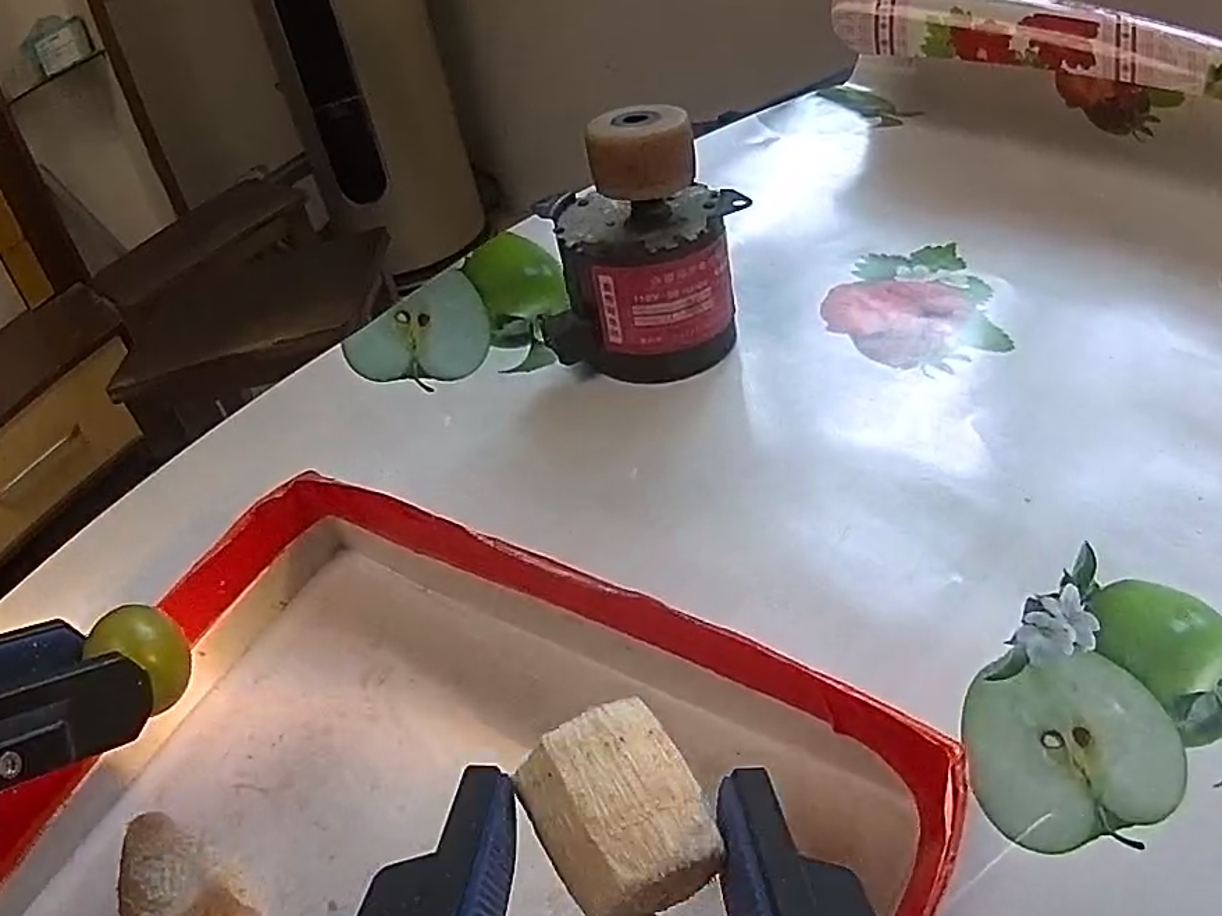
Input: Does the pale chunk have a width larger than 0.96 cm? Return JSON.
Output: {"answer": true}
